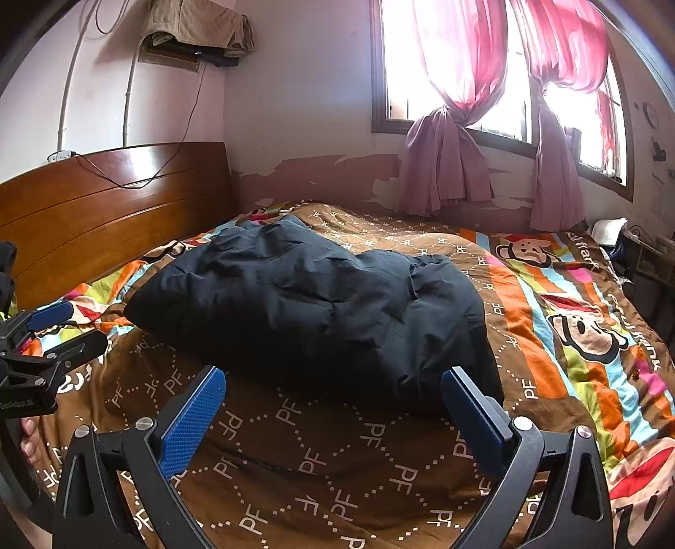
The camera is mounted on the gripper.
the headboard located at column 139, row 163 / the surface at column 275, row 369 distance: 1043 mm
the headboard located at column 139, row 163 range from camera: 732 mm
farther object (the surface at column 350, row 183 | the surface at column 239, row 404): the surface at column 350, row 183
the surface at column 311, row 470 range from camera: 226 mm
